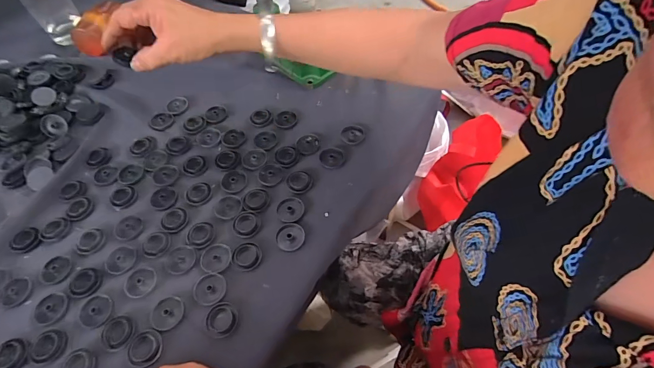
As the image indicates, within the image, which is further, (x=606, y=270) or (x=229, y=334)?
(x=229, y=334)

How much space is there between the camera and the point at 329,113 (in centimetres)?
50.9

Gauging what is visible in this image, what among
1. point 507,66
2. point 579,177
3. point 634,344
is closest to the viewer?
point 634,344

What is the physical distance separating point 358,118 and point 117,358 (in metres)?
0.395

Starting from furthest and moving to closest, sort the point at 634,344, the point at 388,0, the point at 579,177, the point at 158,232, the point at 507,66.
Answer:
the point at 388,0, the point at 158,232, the point at 507,66, the point at 579,177, the point at 634,344

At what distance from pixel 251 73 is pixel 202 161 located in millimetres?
185

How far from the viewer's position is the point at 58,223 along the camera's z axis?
428 millimetres

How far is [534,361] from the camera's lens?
233mm

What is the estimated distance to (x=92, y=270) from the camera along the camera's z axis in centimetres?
39.2

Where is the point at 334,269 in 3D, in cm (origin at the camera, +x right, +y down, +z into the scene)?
(1.0, 11.6, 47.0)

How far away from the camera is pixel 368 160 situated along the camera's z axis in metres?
0.456

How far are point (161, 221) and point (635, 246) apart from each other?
43.2cm

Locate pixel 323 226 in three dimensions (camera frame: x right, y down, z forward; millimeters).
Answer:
(-4, 50, 407)

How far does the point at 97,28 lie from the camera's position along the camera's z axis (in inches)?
23.26

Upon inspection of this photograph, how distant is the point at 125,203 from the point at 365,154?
313mm

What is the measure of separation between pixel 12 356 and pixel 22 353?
0.010 meters

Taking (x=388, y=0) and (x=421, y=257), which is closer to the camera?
(x=421, y=257)

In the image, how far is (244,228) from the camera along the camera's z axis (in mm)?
409

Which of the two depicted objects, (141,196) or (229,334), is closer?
(229,334)

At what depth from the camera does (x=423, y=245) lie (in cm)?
49.4

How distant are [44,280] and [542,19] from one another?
1.774ft

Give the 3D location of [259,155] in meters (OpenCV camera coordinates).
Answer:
(-0.092, -0.038, 0.471)

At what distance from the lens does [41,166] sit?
0.469 m
